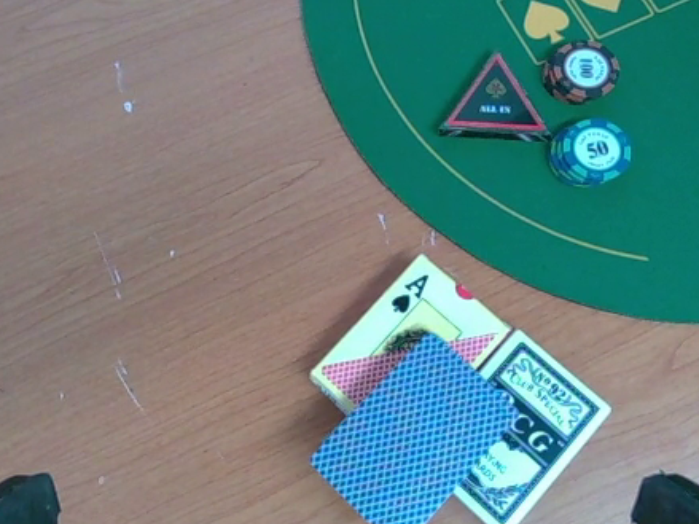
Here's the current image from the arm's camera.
The range from the camera to the black-and-red chip at pixel (581, 69) is 0.381 m.
Of the green chip at pixel (589, 150) and the blue-backed card, the one nearer the lens is the blue-backed card.
A string stretched from the triangle marker at pixel (494, 96) to the black-and-red chip at pixel (581, 69) would measure 0.056 m.
Side to side, the width of the green chip at pixel (589, 150) is about 0.047 m.
The distance separating the green chip at pixel (589, 150) and the blue-backed card at pixel (411, 438) is roughly 0.201 m.
